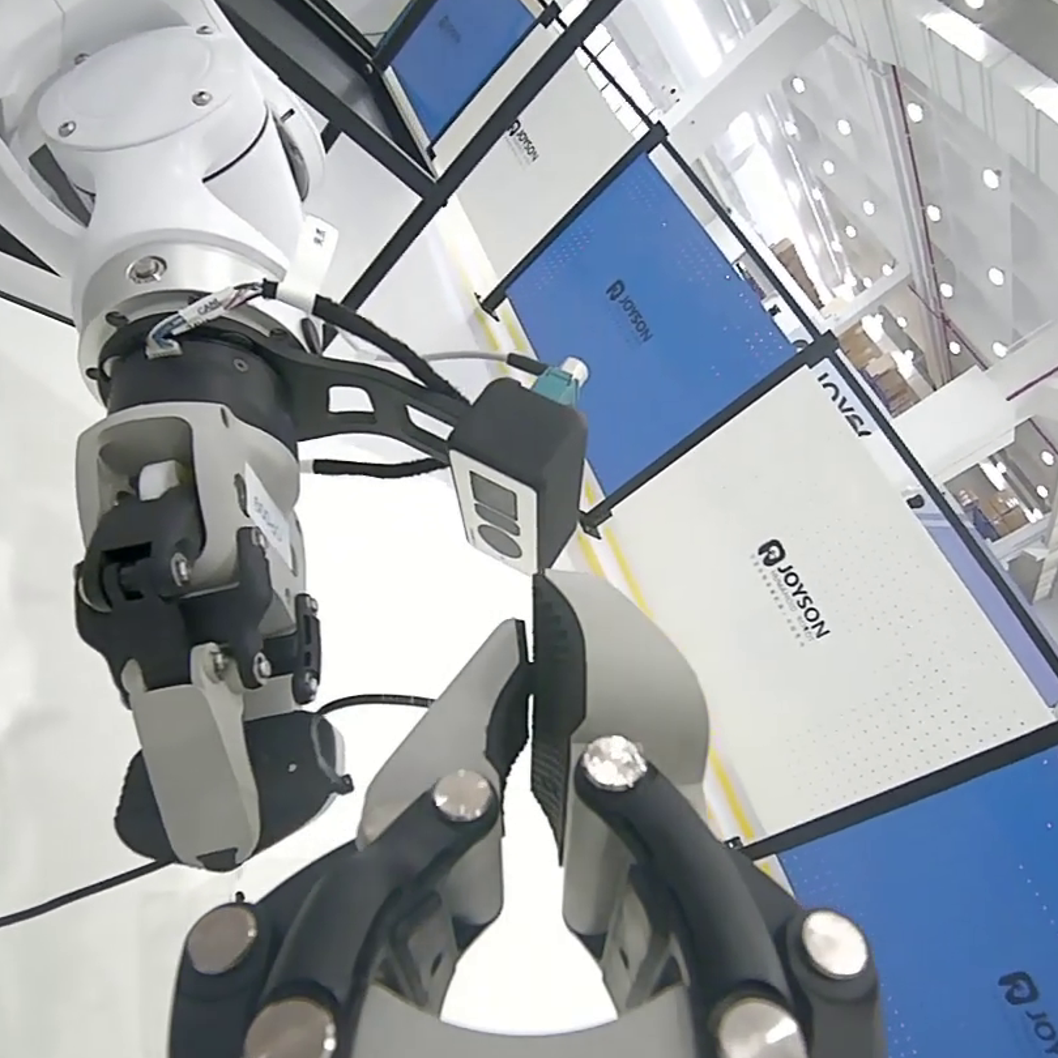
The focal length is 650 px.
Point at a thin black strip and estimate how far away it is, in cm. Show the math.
Pixel: (651, 141)
Edge pixels: (485, 311), (662, 125)
Span in pixels = √((662 - 485)² + (311 - 125)²) = 257 px
True span ≈ 66.8 cm
Depth = focal length × true span / span in pixels = 650 × 66.8 / 257 = 168.9 cm
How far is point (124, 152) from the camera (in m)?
0.209
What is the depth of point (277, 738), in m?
0.182
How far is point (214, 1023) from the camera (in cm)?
6.1
